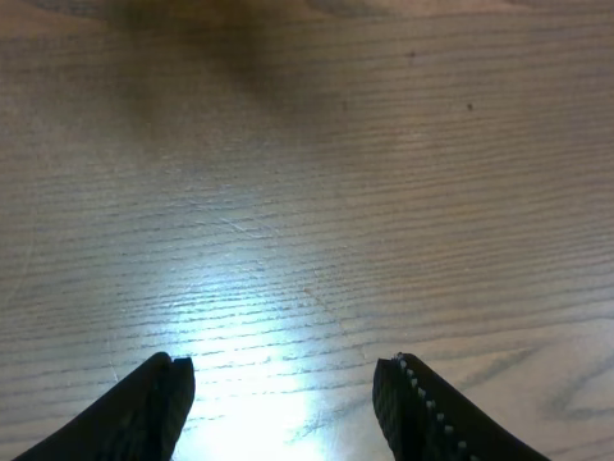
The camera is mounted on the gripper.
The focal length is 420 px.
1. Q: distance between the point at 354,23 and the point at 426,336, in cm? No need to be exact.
16
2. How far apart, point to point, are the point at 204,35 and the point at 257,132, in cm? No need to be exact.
4
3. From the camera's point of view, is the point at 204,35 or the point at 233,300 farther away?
point at 233,300
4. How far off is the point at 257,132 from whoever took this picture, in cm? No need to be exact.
18
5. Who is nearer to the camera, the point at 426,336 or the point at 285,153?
point at 285,153
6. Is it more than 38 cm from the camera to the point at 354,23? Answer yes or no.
no
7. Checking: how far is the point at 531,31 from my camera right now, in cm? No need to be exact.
20
